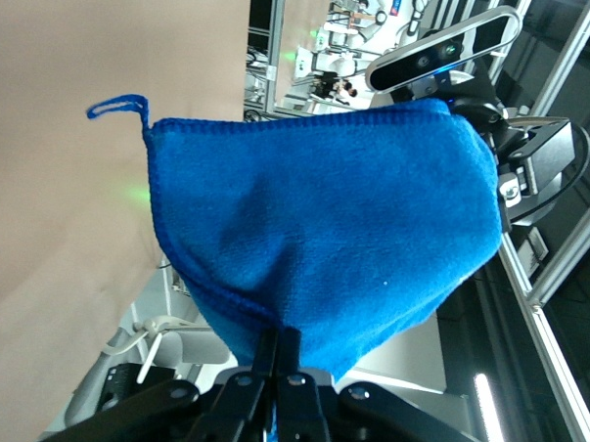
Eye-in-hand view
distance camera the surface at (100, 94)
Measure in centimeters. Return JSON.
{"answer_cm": 68.7}
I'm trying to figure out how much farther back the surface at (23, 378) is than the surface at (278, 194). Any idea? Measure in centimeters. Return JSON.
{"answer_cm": 47.5}
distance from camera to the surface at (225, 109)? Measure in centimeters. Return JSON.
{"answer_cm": 141.4}
